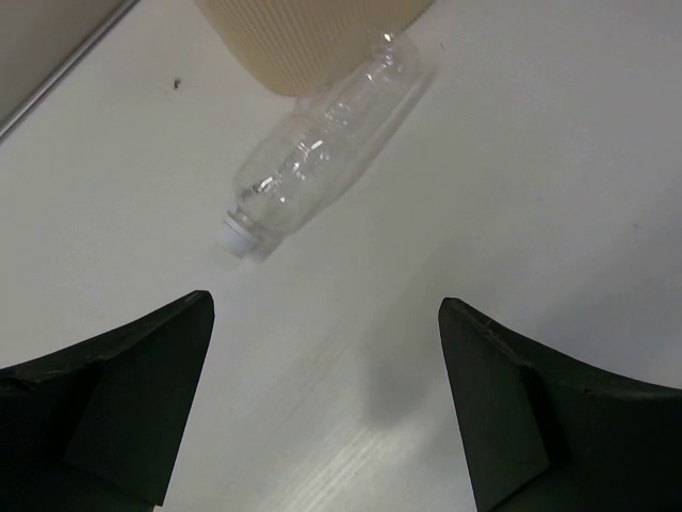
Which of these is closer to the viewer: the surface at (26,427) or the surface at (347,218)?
The surface at (26,427).
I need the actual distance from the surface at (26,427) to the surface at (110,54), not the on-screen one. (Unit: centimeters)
Around 53.9 cm.
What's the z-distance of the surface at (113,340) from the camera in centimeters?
Around 9.8 cm.
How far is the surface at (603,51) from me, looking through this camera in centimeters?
Around 31.8 cm.
